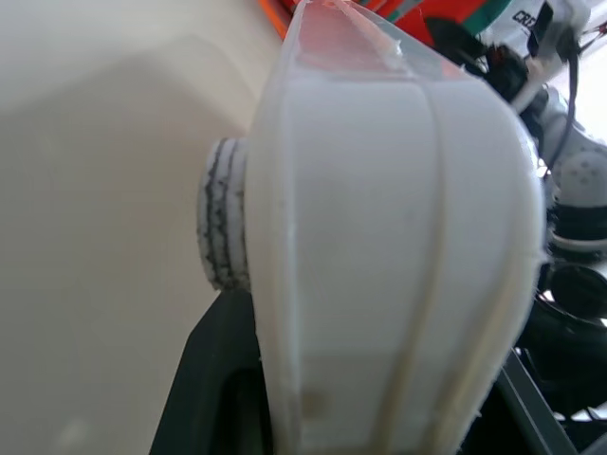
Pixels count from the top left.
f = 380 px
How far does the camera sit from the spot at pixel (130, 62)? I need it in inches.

around 7.7 in

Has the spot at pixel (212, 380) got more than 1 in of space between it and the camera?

yes

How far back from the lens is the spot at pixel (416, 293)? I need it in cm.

around 5.8 cm

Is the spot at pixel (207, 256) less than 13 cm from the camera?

yes

